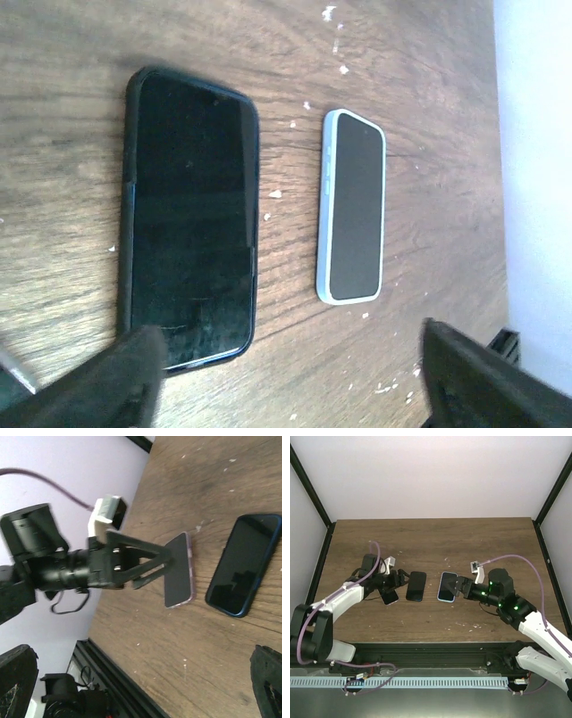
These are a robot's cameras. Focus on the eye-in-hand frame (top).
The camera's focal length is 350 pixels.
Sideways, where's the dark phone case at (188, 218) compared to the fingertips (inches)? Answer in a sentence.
Relative to the jaws, the side-to-side position of the dark phone case at (188, 218) is 2.1 inches left.
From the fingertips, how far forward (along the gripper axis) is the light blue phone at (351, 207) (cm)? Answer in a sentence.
Counting only the direction the gripper points, the light blue phone at (351, 207) is ahead of the jaw tips by 18.3 centimetres.
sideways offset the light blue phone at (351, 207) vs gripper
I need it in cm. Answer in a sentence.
The side offset from the fingertips to the light blue phone at (351, 207) works out to 4.8 centimetres right.
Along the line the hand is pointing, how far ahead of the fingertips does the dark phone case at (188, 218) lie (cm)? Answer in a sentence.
The fingertips would draw level with the dark phone case at (188, 218) after a forward move of 9.0 centimetres.
